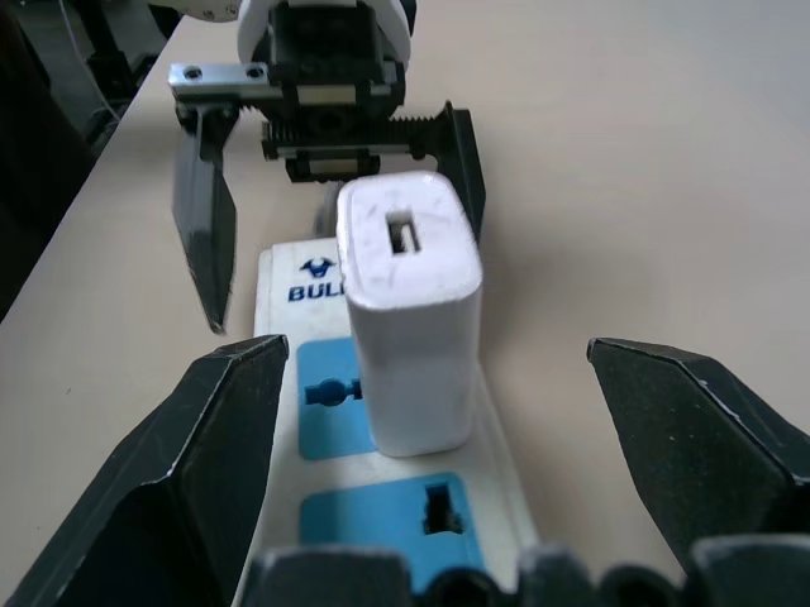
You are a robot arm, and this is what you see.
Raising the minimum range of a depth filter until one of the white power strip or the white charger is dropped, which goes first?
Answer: The white charger.
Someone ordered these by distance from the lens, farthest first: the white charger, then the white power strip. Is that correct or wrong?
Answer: Wrong.
